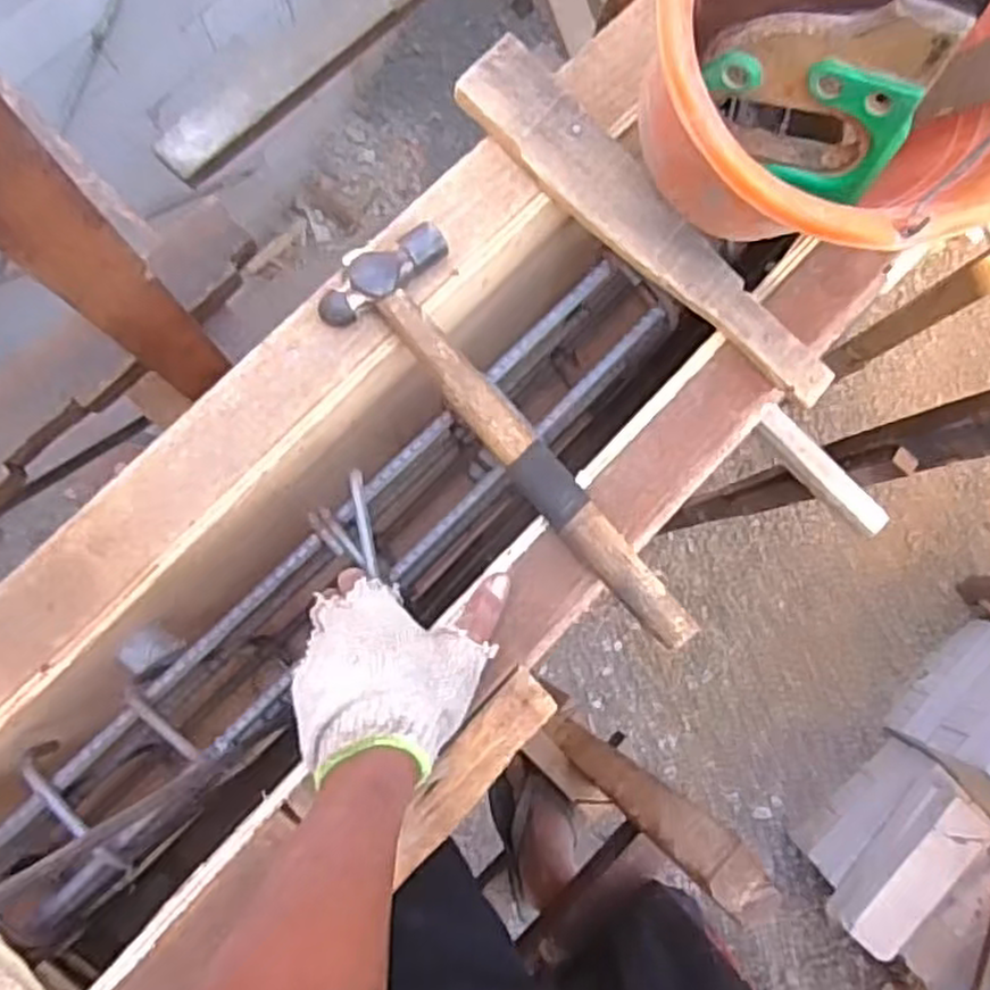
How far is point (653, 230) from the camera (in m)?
0.587
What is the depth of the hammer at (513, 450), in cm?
55.6
